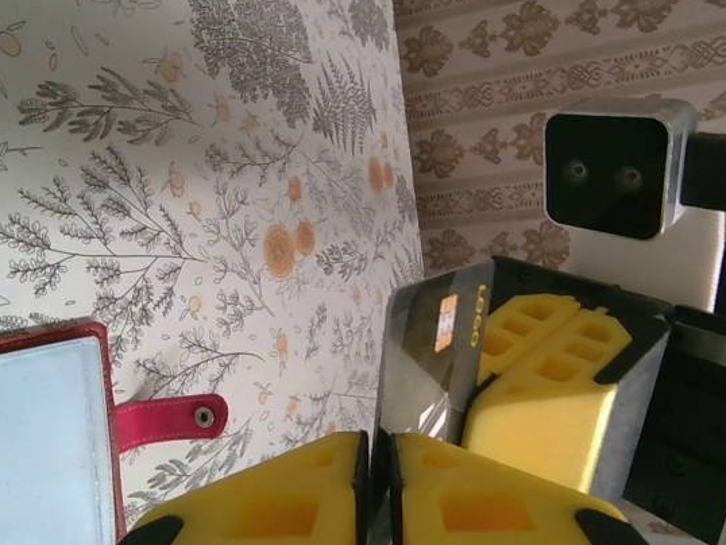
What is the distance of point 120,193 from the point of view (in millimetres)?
254

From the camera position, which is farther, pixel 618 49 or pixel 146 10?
pixel 618 49

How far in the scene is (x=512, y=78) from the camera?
0.68 m

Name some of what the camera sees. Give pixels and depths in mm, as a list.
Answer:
- credit card (452, 344): 109 mm

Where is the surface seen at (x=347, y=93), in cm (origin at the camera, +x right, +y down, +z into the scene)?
(-1.5, -17.5, 51.0)

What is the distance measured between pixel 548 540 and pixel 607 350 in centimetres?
9.8

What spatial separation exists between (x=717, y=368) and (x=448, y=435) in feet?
0.33

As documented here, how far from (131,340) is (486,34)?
2.012ft

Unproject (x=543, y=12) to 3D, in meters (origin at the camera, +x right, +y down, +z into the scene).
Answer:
(0.227, -0.327, 0.649)

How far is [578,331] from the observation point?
0.15m

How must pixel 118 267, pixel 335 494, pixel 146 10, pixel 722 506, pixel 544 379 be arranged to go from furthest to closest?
pixel 146 10 > pixel 118 267 > pixel 722 506 > pixel 544 379 > pixel 335 494

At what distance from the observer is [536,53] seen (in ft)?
2.17

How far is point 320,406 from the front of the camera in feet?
1.39

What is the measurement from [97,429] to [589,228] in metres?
0.21

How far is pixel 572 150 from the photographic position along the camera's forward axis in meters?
0.17

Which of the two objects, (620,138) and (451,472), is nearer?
(451,472)

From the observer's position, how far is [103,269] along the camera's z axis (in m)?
0.24

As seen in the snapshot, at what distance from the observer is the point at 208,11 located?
32.2 cm
